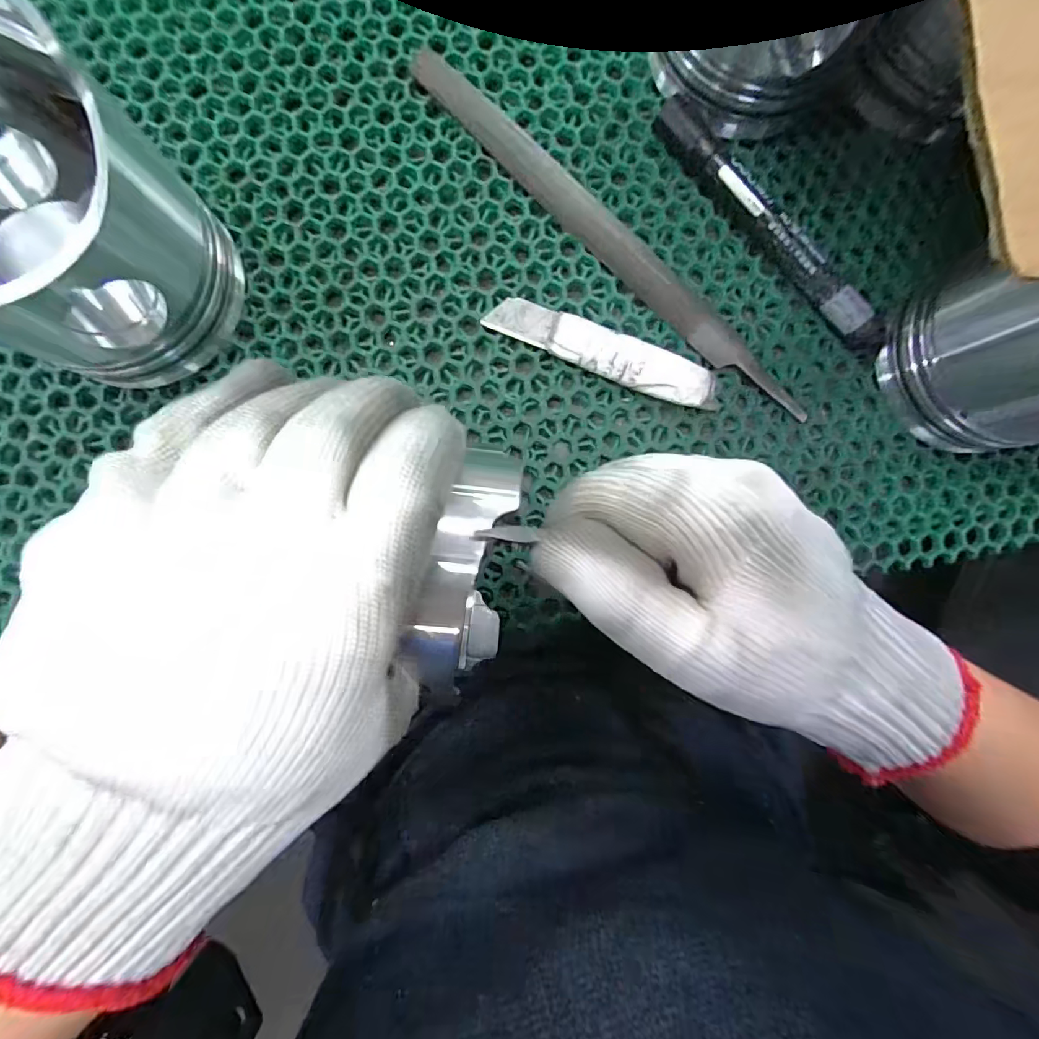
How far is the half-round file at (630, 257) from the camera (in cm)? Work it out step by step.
Opposite edges: (414, 58), (801, 420)
Physical span across the line of sight ≈ 25.0 cm
Apparent span = √((801 - 414)² + (420 - 58)²) = 530 px
Focal length ≈ 470 px
Depth = focal length · physical span / apparent span = 470 · 25.0 / 530 = 22.2 cm
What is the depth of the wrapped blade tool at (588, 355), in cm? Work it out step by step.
Opposite edges: (491, 310), (717, 401)
Physical span across the line of sight ≈ 11.4 cm
Apparent span = √((717 - 491)² + (401 - 310)²) = 244 px
Depth = focal length · physical span / apparent span = 470 · 11.4 / 244 = 22.0 cm
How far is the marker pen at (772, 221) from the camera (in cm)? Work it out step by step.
Opposite edges: (659, 109), (878, 349)
Physical span across the line of sight ≈ 15.1 cm
Apparent span = √((878 - 659)² + (349 - 109)²) = 325 px
Depth = focal length · physical span / apparent span = 470 · 15.1 / 325 = 21.8 cm
